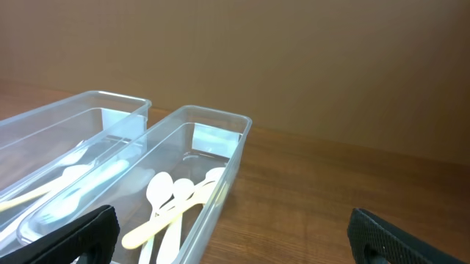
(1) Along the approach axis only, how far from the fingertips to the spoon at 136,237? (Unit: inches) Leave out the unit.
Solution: 4.7
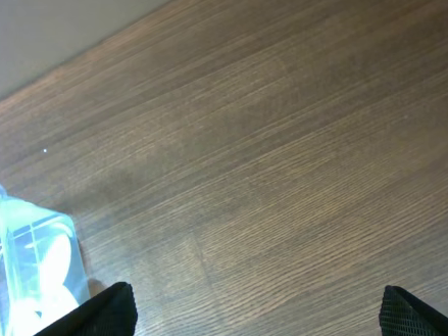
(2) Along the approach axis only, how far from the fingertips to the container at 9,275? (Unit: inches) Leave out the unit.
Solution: 5.0
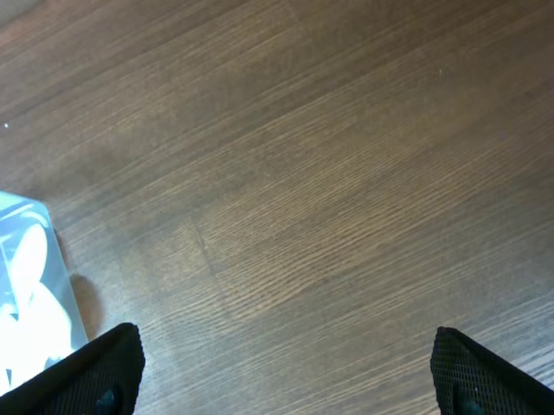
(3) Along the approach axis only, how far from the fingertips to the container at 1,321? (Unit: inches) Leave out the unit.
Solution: 7.1
